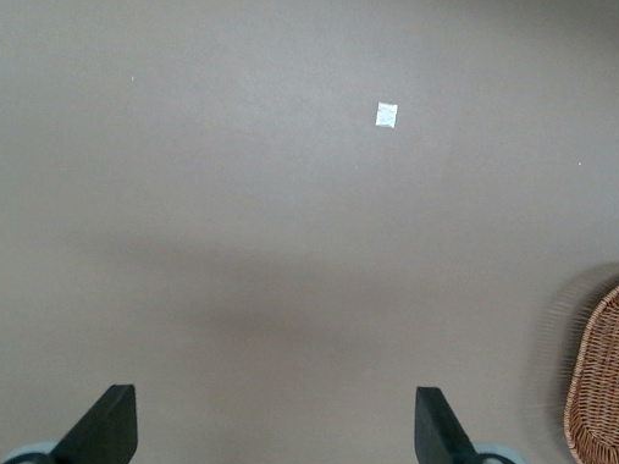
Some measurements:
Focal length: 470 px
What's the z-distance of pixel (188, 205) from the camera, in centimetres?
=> 58.9 cm
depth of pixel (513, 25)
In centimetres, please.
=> 56.9 cm
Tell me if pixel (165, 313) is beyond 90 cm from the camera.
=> nope
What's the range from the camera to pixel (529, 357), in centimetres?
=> 64.0 cm
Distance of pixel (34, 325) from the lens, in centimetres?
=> 60.3 cm
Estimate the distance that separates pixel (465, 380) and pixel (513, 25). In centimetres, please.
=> 45.9 cm
